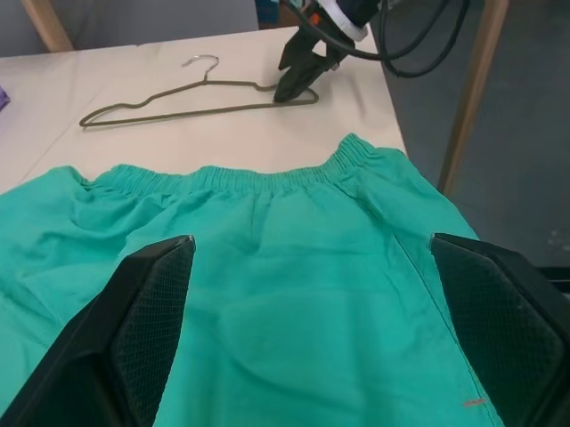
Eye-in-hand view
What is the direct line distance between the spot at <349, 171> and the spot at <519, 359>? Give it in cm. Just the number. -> 21.7
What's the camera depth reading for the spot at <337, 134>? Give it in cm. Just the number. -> 34.6
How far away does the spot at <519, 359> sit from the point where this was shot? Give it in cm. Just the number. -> 6.6
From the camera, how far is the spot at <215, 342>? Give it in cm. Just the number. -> 19.5
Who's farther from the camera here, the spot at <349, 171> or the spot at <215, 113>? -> spot at <215, 113>
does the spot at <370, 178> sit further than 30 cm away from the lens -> No
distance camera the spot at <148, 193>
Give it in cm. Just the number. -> 28.8
